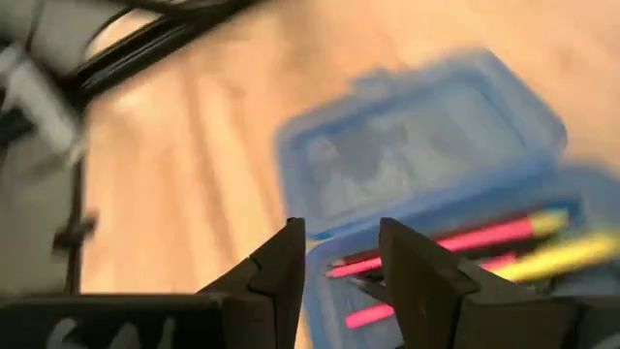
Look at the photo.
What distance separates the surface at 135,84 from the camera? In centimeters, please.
Roughly 46.1 centimeters from the viewpoint.
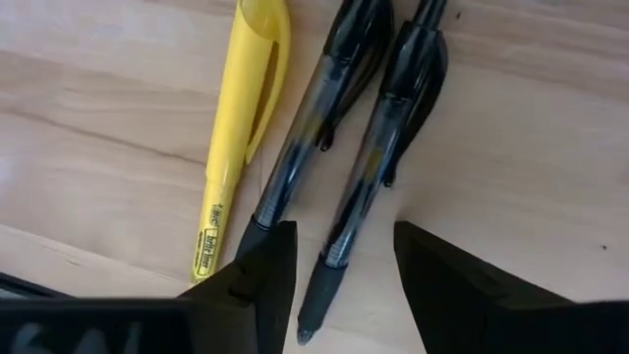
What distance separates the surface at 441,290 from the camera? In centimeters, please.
Roughly 7.4 centimeters from the viewpoint.
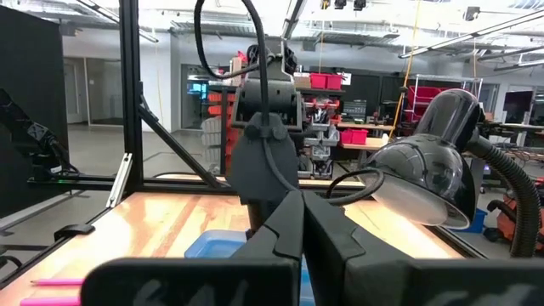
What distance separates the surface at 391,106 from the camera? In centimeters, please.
Roughly 359.2 centimeters from the viewpoint.
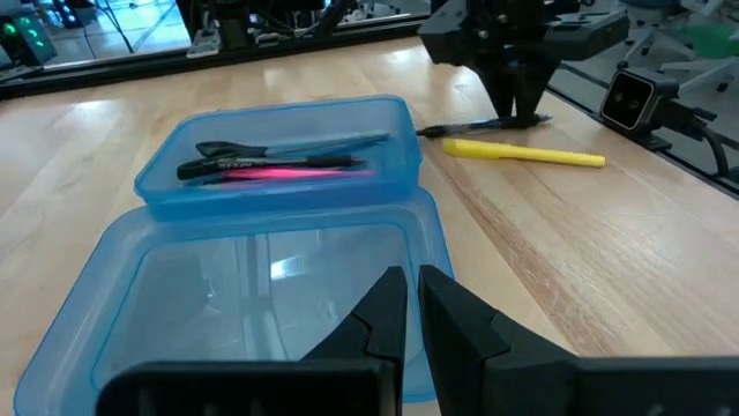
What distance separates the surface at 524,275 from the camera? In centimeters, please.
Roughly 22.7 centimeters from the viewpoint.
